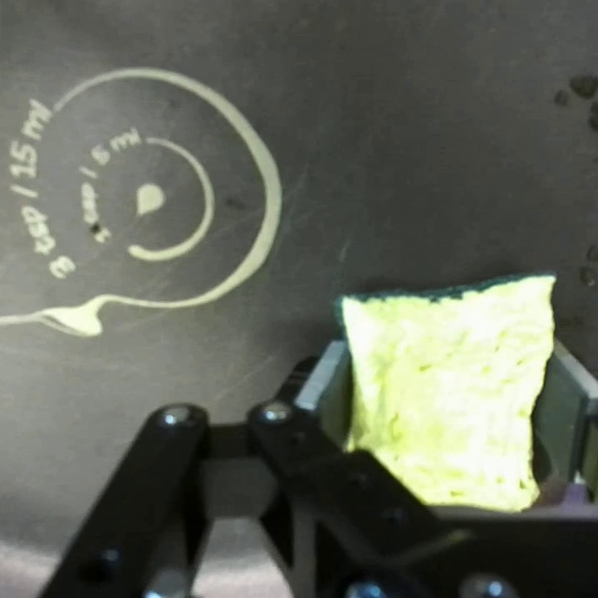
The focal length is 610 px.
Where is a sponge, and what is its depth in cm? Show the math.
Location: (450, 390)
Edges: (352, 393), (540, 393)
Apparent size = 540 − 352 = 188 px
Physical size ≈ 4.6 cm
Distance from the camera = focal length × physical size / apparent size = 610 × 4.6 / 188 = 14.9 cm
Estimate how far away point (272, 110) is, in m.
0.137
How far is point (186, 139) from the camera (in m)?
0.138
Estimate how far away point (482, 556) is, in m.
0.075
